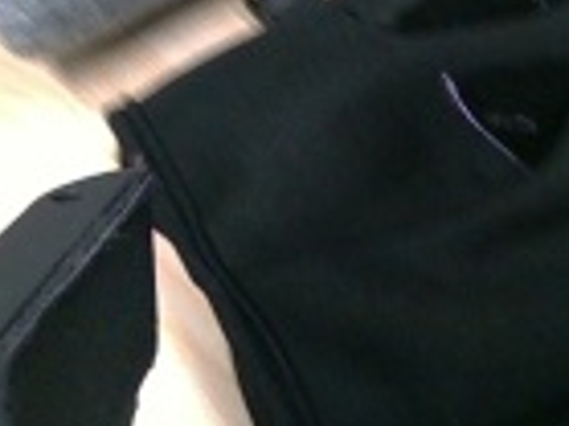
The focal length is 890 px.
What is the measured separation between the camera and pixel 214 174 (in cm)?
14.5

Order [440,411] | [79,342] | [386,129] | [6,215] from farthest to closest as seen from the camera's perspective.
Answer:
[6,215] > [386,129] > [440,411] > [79,342]

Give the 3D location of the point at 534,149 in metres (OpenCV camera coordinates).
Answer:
(0.041, -0.010, 0.142)

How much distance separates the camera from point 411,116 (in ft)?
0.48

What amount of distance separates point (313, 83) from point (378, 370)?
54mm

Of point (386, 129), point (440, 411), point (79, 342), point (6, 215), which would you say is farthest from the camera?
point (6, 215)

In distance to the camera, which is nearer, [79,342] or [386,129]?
[79,342]

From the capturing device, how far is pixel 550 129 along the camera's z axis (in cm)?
14.4

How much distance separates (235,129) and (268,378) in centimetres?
4.4

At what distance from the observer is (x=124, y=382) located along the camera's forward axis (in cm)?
9.0

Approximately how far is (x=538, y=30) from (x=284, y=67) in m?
0.05

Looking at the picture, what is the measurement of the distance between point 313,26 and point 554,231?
0.197 feet

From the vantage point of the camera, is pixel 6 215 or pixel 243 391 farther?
pixel 6 215

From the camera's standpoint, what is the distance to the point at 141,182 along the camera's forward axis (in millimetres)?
95

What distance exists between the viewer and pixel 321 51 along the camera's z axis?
158mm

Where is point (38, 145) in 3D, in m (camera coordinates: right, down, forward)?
(-0.046, -0.013, 0.175)

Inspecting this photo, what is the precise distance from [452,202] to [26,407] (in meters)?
0.08

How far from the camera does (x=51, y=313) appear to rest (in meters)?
0.07

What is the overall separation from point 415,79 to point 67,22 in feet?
0.21

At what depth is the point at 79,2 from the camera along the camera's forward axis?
0.17 m

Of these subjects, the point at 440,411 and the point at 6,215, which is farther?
the point at 6,215

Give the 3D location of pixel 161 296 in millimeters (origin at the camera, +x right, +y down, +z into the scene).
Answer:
(-20, 14, 153)

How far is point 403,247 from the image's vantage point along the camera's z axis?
0.13 metres
